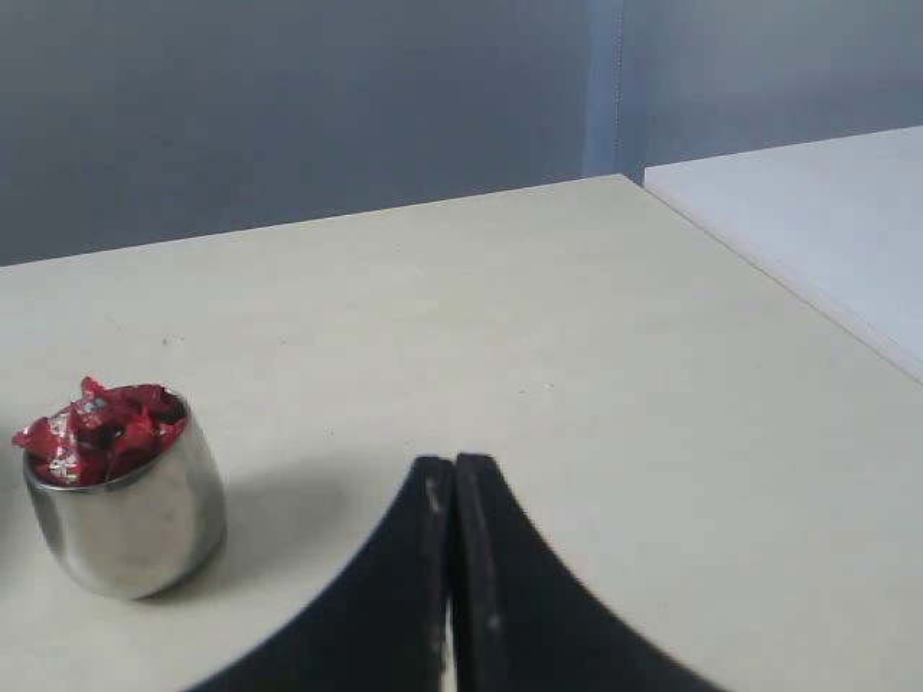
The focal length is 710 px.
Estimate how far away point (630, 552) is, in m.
0.334
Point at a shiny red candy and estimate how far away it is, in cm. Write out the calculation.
Position in the image: (104, 436)
Edges: (79, 399), (132, 470)
Apparent span = √((132 - 79)² + (470 - 399)²) = 89 px
Real span ≈ 3.9 cm
Distance from the camera = focal length · real span / apparent span = 710 · 3.9 / 89 = 31.1 cm
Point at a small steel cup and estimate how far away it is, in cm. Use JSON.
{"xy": [130, 534], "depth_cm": 30.3}
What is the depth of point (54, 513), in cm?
29.4
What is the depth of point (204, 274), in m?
0.599
